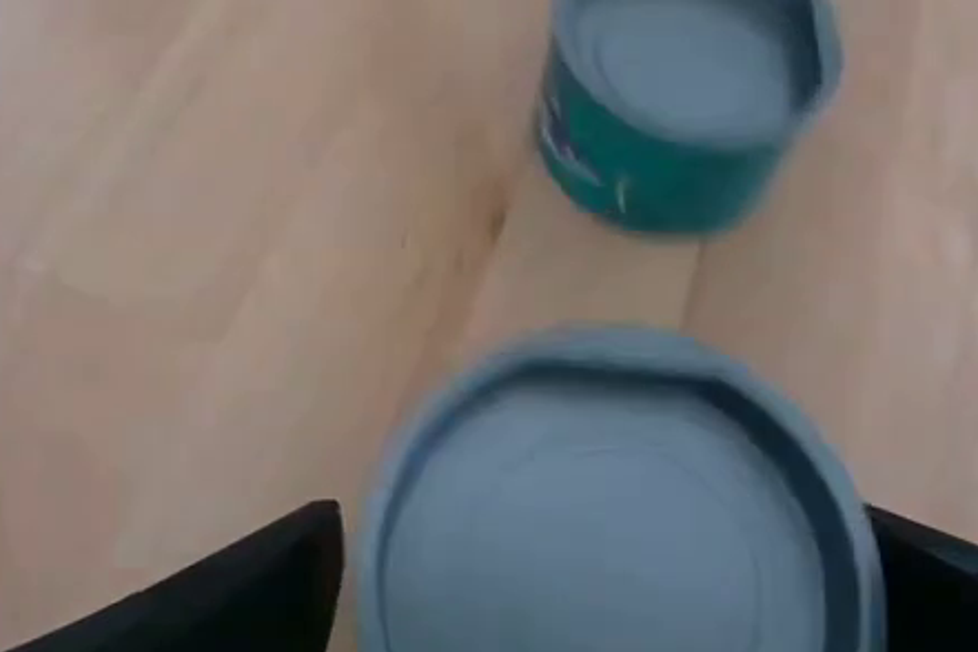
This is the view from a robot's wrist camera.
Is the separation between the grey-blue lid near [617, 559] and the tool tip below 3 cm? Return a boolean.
true
